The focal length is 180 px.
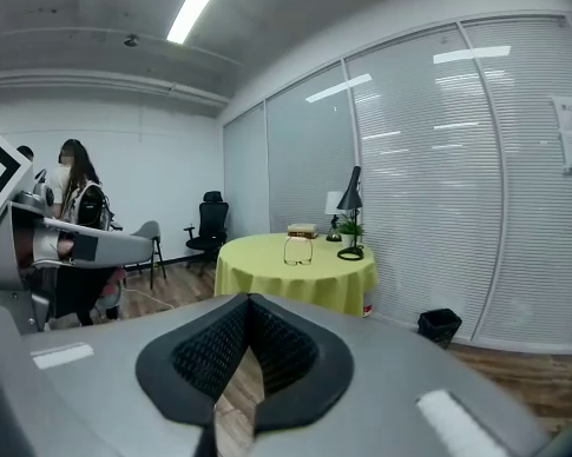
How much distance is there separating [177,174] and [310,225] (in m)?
2.231

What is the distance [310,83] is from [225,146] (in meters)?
1.772

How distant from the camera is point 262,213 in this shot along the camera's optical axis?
2318mm

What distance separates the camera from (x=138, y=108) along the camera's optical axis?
1.713 meters

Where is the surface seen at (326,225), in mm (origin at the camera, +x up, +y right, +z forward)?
(25, 392, 1762)

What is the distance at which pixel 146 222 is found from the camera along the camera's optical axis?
6.483 feet

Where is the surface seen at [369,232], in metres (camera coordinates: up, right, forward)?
(-0.045, 0.712, 1.500)

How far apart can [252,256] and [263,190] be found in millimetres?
1371

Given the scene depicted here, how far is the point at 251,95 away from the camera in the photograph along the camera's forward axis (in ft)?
6.914

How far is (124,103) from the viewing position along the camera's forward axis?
153.0 cm

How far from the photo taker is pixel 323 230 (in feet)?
5.850

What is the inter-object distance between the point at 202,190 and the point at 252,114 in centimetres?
148.1

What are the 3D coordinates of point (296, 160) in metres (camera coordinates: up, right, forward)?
(0.730, 0.131, 1.856)

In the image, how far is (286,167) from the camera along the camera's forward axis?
6.441 ft

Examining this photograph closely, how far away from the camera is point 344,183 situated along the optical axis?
61.72 inches

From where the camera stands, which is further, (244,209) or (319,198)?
(244,209)

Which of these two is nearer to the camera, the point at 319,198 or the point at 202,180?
the point at 319,198

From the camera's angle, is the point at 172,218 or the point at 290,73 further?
the point at 172,218

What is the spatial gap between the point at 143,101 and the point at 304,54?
2457 mm

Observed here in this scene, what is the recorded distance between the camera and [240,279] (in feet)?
2.770

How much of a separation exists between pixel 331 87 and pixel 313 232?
140.1 cm
